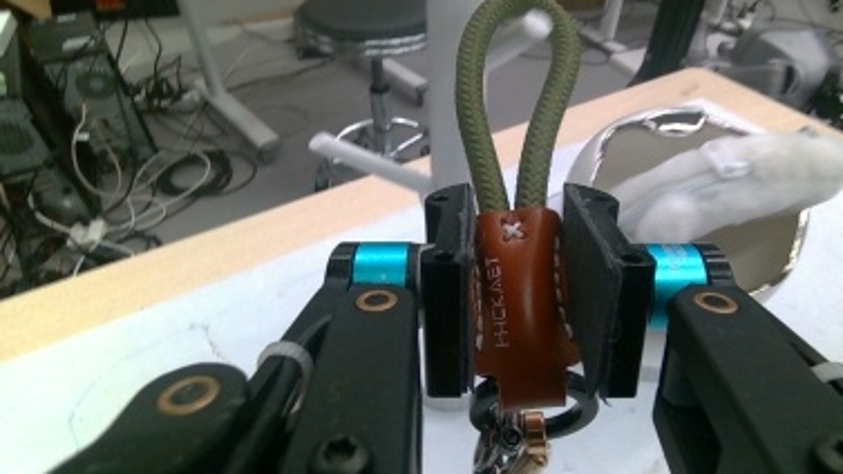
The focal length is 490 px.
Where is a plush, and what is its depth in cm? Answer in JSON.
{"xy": [747, 177], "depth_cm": 21.4}
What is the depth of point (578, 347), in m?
0.093
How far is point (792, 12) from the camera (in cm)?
286.6
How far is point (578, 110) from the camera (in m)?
0.573
